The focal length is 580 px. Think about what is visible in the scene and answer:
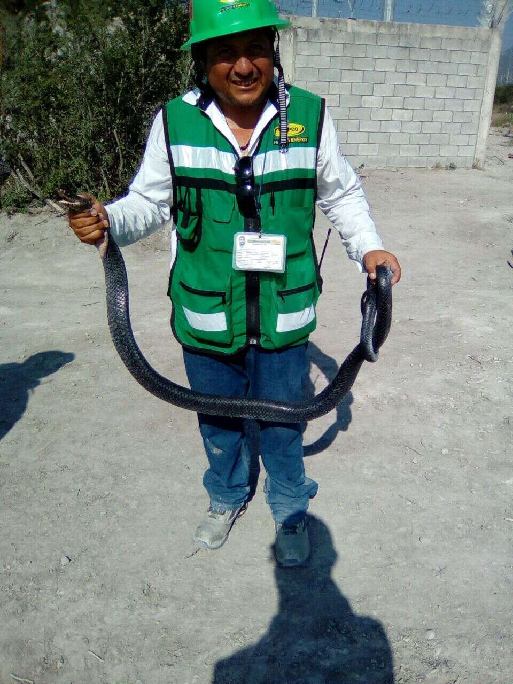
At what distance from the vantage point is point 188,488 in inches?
123

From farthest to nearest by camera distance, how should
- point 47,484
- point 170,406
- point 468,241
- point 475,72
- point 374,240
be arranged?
point 475,72
point 468,241
point 170,406
point 47,484
point 374,240

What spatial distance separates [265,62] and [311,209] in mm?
561

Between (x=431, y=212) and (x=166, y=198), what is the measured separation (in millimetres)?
7037

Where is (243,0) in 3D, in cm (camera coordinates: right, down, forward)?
(-4, -115, 195)

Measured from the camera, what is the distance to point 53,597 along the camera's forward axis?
8.06ft

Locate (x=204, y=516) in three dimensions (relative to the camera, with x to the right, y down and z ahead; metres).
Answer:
(-0.26, 0.88, 2.93)

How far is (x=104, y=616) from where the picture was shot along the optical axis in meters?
2.37

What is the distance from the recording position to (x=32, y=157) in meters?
8.31

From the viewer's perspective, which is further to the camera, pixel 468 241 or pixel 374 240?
pixel 468 241

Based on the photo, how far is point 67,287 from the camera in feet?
20.1

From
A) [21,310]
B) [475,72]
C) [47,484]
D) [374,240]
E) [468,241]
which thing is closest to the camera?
[374,240]

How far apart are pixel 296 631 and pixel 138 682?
628mm

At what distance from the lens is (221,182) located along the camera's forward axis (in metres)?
2.16

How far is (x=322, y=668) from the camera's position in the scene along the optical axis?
7.09 feet

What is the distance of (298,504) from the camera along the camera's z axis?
2701mm

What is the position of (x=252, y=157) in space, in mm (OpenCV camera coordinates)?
(-15, -689, 2156)

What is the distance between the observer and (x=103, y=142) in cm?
798

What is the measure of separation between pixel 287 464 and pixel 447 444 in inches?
48.9

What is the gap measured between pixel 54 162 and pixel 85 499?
21.1 ft

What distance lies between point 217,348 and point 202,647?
1.17 m

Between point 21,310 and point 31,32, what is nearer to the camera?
point 21,310

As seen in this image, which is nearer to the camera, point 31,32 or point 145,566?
point 145,566
